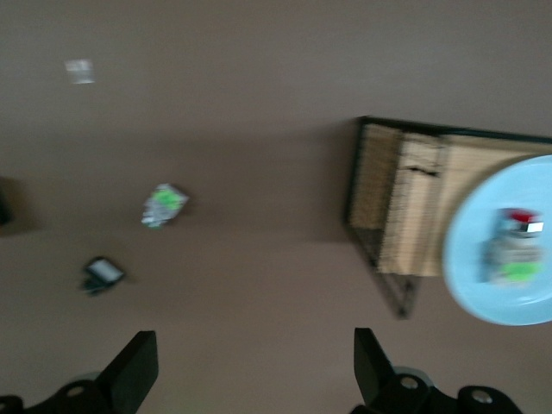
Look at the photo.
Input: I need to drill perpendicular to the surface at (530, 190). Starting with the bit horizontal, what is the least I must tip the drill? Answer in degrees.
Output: 79
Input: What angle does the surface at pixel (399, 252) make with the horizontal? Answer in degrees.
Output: 14
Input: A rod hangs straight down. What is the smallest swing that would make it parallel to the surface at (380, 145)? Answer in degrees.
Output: 18
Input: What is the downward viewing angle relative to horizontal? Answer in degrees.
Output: 73
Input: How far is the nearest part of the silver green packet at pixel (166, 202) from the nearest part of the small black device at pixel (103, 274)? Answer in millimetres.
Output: 101
